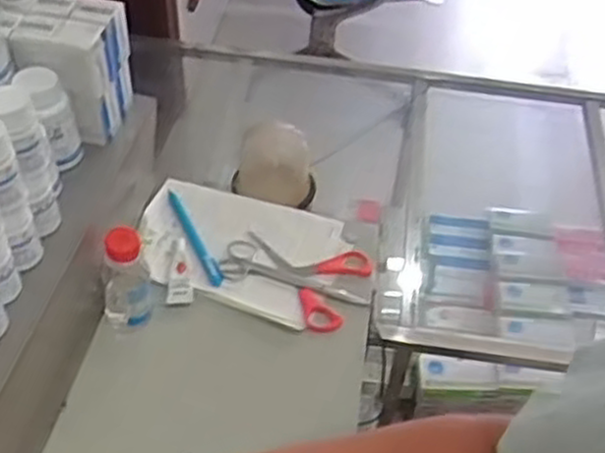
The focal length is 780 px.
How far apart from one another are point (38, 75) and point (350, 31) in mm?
1896

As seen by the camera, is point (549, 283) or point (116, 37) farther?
point (549, 283)

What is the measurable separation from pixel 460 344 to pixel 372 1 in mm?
1555

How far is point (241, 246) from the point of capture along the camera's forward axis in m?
0.778

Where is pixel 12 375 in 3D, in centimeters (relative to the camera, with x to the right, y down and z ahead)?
(-21.0, 10.8, 56.6)

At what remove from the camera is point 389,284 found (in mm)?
1434

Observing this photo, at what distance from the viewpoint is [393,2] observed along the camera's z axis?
7.532 ft

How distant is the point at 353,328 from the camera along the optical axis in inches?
28.50

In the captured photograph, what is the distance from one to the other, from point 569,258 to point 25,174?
112.0 centimetres

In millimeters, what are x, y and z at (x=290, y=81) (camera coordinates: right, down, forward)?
(-21, -259, 1406)

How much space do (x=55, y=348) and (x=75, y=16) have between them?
0.900ft

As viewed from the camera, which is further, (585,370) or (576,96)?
(576,96)

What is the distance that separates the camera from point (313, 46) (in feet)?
8.011

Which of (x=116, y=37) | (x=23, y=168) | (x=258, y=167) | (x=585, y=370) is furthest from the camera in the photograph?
(x=258, y=167)

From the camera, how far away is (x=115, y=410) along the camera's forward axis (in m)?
0.716

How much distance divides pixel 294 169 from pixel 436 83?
45.1 centimetres

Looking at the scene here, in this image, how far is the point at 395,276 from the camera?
4.675ft

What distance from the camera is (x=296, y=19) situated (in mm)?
2689

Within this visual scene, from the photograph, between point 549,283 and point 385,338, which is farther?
point 549,283

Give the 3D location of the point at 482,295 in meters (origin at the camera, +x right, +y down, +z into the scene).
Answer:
(0.330, 0.126, 1.429)

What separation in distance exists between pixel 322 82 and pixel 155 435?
807 mm

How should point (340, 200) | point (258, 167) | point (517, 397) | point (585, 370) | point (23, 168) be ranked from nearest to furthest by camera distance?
point (585, 370), point (23, 168), point (258, 167), point (517, 397), point (340, 200)

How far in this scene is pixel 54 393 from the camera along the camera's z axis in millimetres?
635
